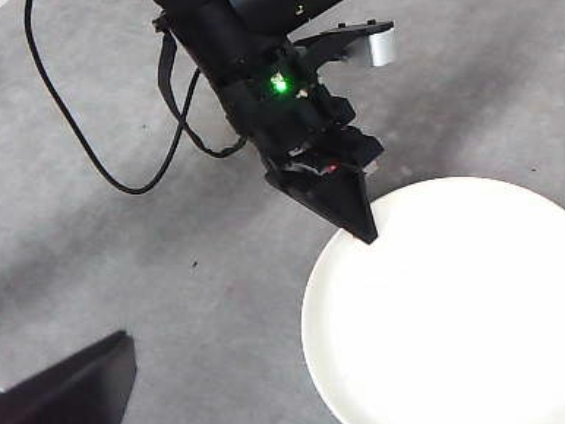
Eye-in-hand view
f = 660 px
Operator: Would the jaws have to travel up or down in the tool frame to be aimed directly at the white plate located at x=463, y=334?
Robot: down
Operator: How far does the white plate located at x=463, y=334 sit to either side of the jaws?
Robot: right: 5.9 cm
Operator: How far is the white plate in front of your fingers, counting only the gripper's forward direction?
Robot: 28.0 cm
